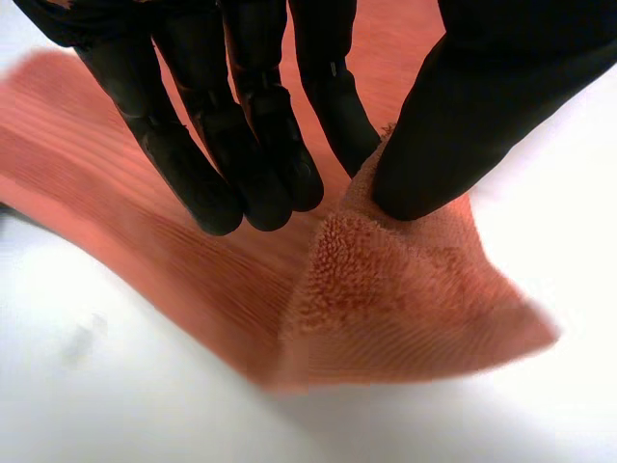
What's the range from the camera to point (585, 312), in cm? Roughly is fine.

~17 cm

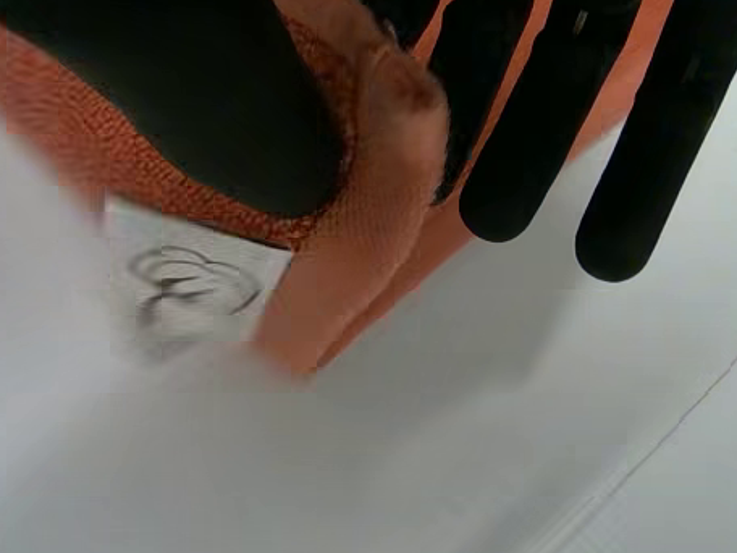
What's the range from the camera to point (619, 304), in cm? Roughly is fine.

~20 cm

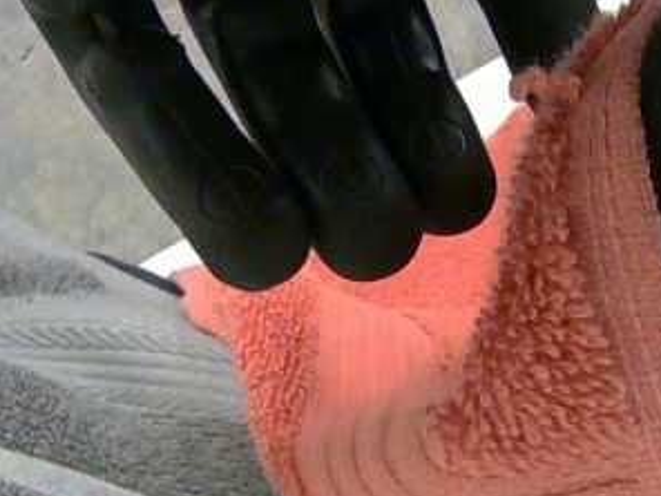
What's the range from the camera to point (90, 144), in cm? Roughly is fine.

~61 cm

